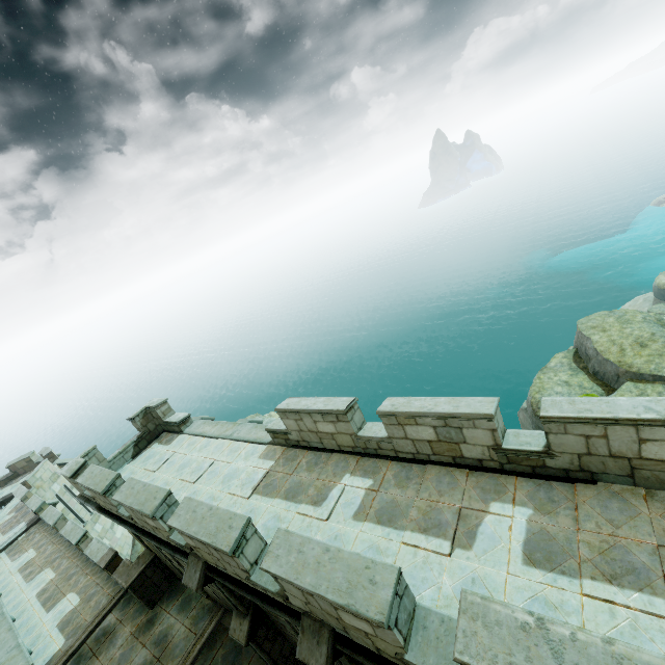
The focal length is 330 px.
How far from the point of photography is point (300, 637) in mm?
5289

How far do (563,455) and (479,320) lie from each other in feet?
220

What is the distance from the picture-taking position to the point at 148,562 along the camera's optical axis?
12.4m

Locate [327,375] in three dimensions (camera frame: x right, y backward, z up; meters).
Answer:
(-1.00, -70.88, -9.19)

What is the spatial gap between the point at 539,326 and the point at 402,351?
2379 cm

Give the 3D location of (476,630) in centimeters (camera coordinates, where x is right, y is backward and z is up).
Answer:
(149, -345, -309)

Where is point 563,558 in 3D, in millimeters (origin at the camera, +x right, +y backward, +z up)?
(3335, -4797, -3260)

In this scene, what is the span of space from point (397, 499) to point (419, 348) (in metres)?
59.2

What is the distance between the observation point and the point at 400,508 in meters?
6.56

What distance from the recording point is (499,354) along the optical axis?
60.6 metres

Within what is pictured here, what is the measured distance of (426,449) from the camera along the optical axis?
709cm

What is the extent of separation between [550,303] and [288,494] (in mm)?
67685

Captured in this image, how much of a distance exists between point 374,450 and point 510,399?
5621 cm

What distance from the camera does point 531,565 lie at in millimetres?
4879

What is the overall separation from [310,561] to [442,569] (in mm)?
2168

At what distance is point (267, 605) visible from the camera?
19.4ft

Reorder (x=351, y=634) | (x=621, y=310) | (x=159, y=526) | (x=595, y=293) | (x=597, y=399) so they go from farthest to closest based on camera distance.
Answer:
1. (x=595, y=293)
2. (x=621, y=310)
3. (x=159, y=526)
4. (x=597, y=399)
5. (x=351, y=634)

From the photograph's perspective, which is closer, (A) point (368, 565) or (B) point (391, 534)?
(A) point (368, 565)

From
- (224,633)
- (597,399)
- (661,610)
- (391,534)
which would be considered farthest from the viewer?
(224,633)

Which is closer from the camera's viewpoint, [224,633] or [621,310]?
[224,633]

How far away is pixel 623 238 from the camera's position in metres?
60.2

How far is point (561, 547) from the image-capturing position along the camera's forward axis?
4930mm

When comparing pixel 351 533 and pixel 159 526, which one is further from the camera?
pixel 159 526
